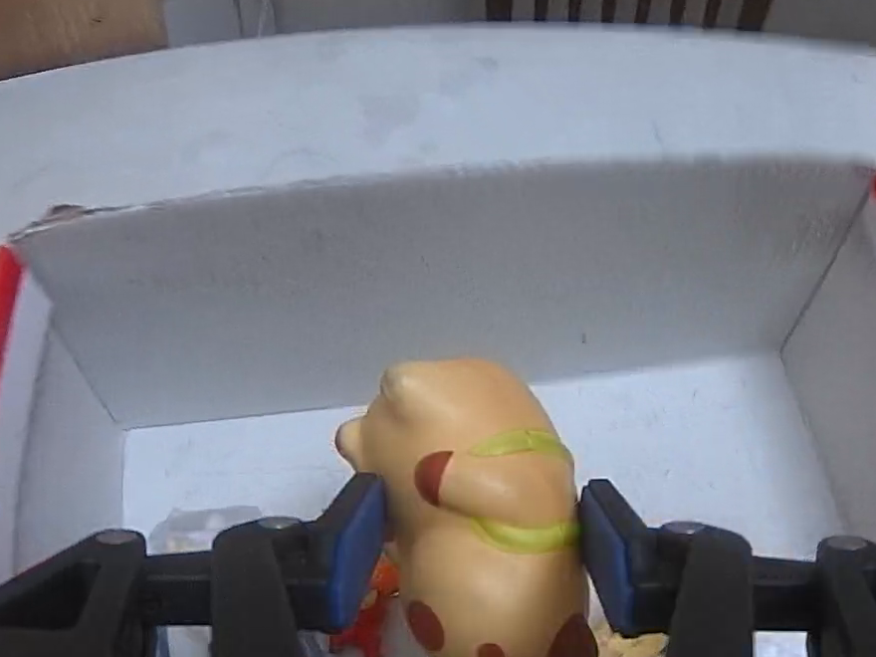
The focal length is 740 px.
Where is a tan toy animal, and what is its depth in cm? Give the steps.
Pixel: (466, 451)
Edges: (393, 556), (574, 483)
Apparent size = √((574 − 393)² + (556 − 483)²) = 195 px
Real size ≈ 4.1 cm
Distance from the camera = focal length × real size ÷ apparent size = 740 × 4.1 ÷ 195 = 15.6 cm
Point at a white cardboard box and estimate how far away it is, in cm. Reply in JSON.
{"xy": [760, 343], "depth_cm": 29.3}
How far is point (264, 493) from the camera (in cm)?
25.2
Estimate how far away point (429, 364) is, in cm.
15.7
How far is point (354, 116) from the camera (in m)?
0.38
